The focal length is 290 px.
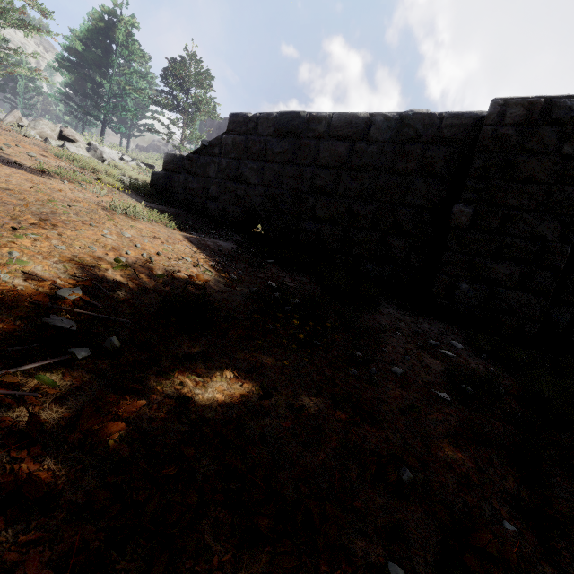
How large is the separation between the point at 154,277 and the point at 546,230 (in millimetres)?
4468

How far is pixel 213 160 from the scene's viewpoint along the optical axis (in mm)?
6363

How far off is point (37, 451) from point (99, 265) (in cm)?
146

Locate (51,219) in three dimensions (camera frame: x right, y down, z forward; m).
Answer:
(-2.06, -0.59, 2.51)

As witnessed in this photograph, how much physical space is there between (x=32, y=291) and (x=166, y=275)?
0.92m

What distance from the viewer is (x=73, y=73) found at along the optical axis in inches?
859

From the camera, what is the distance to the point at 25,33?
1681 centimetres

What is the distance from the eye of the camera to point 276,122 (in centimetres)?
555

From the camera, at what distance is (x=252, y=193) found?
5.93m

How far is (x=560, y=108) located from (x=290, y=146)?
12.6 feet

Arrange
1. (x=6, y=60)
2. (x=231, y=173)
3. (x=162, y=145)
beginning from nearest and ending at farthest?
(x=231, y=173) → (x=6, y=60) → (x=162, y=145)

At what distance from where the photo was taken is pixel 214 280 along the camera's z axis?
299 cm

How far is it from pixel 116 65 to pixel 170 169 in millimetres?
24409

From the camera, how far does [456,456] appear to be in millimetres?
1495

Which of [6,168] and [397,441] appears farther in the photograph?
[6,168]

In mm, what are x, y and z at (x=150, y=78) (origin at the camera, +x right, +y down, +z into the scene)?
(-11601, -17687, 24344)

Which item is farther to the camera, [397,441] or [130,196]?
[130,196]

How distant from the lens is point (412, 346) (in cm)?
273

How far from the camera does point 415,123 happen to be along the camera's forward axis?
4.45 metres

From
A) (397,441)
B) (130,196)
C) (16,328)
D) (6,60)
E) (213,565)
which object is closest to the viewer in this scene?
(213,565)

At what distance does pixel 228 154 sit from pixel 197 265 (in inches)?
164

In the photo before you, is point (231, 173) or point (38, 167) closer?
point (38, 167)

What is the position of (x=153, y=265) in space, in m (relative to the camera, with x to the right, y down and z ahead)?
(-1.18, -0.19, 2.54)
